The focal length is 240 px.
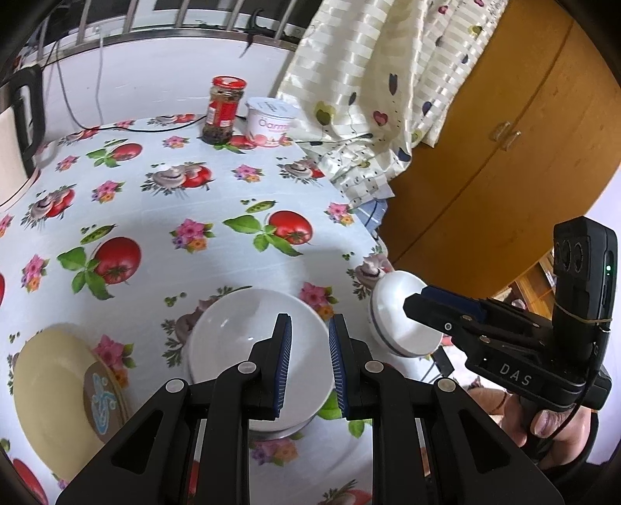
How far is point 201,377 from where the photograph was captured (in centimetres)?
13.6

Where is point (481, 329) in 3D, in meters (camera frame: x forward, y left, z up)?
(0.106, -0.099, -0.039)

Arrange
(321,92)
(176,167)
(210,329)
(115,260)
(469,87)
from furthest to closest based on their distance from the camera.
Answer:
1. (469,87)
2. (321,92)
3. (176,167)
4. (115,260)
5. (210,329)

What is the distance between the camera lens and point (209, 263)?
0.867ft

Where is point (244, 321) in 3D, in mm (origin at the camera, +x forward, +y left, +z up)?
(173, 49, -45)

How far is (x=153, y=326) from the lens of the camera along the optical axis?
19.8 centimetres

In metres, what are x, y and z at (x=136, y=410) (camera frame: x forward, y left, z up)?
(0.143, 0.158, -0.137)

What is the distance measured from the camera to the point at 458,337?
11.9 centimetres

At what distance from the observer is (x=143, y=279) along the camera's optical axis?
0.721ft

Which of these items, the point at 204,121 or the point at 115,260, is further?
the point at 204,121

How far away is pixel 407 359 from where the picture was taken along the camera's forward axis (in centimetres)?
28.8

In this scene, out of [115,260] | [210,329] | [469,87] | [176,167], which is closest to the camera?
[210,329]

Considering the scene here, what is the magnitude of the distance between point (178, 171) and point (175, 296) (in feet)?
0.732

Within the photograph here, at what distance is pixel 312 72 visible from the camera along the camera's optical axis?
49.4cm

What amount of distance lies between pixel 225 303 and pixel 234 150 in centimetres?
36.3

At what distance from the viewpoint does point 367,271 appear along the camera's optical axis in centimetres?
35.4

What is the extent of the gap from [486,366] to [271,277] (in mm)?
243

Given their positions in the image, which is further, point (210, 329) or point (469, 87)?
point (469, 87)

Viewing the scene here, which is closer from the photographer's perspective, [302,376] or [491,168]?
[302,376]

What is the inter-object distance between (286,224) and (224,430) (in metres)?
0.316

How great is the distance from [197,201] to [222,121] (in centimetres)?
18.7

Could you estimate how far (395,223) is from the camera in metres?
1.075

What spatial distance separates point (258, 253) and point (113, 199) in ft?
0.786
